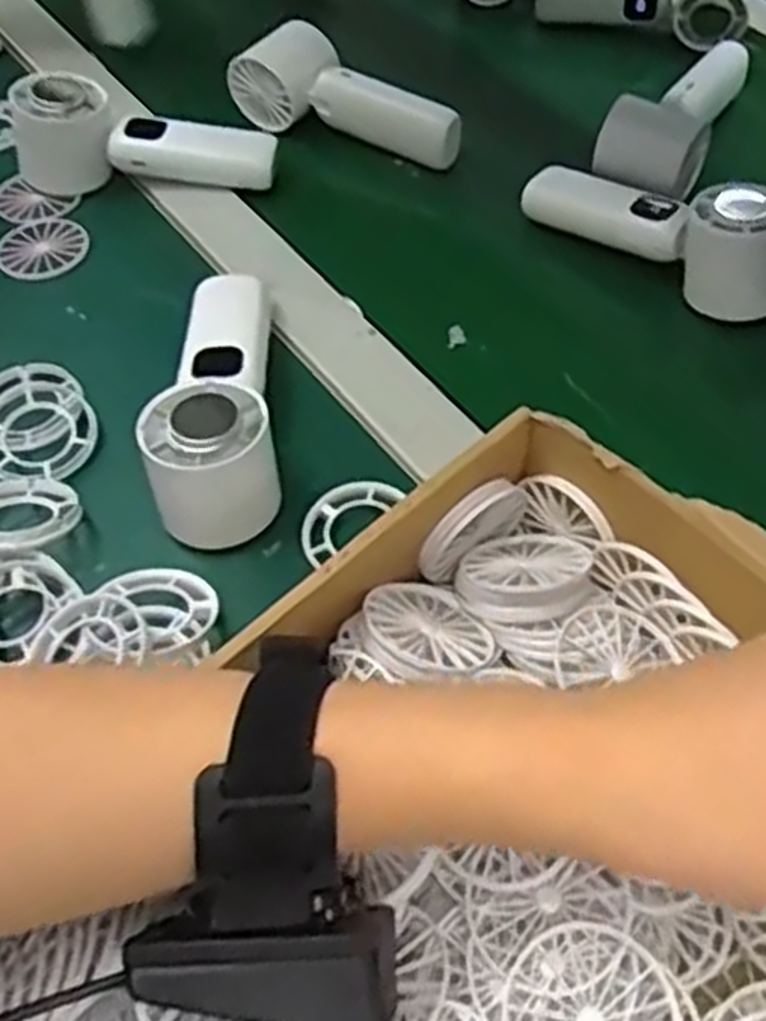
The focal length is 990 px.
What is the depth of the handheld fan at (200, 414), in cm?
46.5
